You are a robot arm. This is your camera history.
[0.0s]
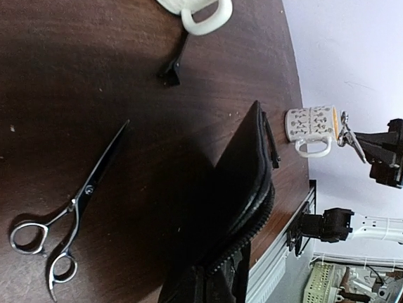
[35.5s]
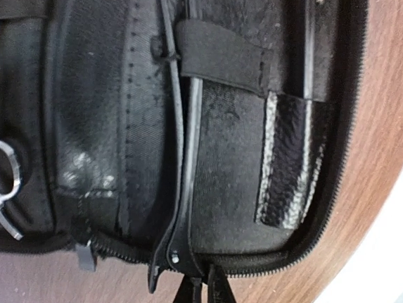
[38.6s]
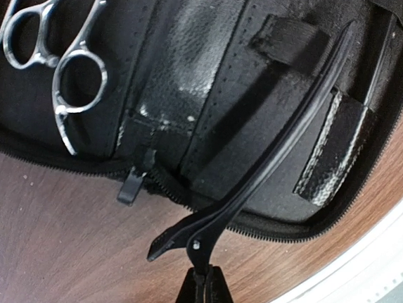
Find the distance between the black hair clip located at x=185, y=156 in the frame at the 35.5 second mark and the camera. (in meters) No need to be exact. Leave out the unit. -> 0.09
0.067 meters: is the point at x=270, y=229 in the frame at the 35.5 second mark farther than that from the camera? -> yes
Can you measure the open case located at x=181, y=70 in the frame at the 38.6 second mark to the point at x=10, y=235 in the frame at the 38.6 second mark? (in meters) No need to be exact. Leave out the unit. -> 0.17
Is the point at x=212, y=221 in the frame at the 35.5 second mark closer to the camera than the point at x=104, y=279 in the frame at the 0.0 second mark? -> yes
